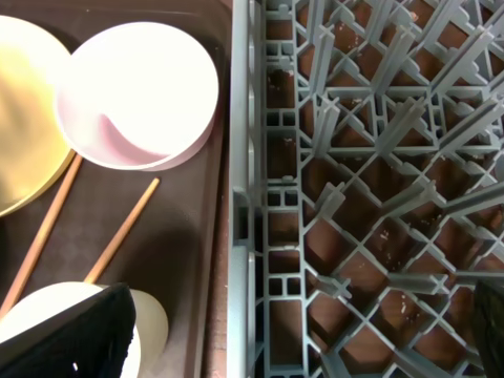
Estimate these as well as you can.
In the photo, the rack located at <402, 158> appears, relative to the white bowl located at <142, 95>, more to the right.
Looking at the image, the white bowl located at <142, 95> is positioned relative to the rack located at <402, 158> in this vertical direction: up.
